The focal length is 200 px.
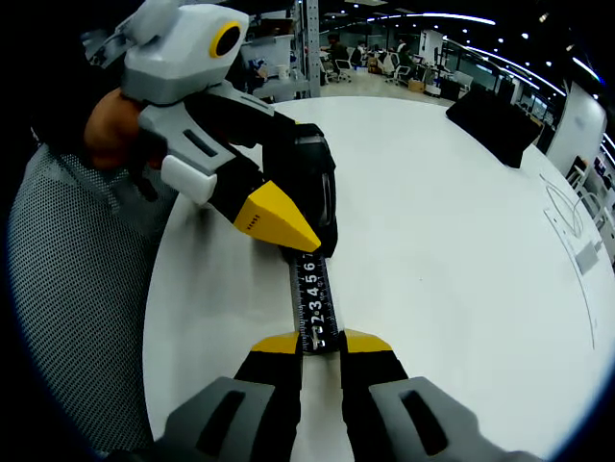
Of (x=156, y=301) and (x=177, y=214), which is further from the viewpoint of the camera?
(x=177, y=214)

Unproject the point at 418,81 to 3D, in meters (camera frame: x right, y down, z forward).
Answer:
(2.237, -3.382, 3.045)

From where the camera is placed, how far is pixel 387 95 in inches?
106.52

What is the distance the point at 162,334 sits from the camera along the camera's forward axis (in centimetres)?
12.1

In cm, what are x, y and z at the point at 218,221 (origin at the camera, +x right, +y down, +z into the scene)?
(-9.8, -1.5, 19.0)

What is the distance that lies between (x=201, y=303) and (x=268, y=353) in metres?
0.093

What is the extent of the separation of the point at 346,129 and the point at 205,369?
1.165ft

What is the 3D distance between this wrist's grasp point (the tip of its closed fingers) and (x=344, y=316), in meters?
0.019

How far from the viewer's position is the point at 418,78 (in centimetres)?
312.3

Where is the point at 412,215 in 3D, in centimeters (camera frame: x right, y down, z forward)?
(9.5, -2.1, 18.4)

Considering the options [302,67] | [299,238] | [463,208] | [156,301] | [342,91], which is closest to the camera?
[299,238]

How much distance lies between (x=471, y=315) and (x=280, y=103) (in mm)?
528

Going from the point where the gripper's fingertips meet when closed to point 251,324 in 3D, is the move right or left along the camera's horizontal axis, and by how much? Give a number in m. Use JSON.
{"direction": "left", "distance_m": 0.050}

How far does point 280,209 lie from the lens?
106mm

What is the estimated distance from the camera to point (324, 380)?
10.6cm

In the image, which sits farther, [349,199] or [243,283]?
[349,199]

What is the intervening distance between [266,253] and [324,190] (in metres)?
0.078

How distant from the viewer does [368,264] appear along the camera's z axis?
15.5cm

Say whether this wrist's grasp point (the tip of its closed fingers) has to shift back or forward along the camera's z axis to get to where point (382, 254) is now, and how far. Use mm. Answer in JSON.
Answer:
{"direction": "forward", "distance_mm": 34}

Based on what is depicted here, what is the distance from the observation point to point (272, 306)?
0.454 ft

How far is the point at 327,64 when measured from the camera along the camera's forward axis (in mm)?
3168

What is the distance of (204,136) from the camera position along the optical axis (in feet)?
0.310

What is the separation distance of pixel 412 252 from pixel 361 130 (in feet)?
0.761

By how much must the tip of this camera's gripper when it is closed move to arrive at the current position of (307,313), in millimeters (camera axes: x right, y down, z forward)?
(-9, -15, -5)

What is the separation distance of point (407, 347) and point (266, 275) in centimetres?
11.7

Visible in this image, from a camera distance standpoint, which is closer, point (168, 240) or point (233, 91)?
point (233, 91)

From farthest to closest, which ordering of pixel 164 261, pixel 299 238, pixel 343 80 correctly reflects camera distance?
pixel 343 80, pixel 164 261, pixel 299 238
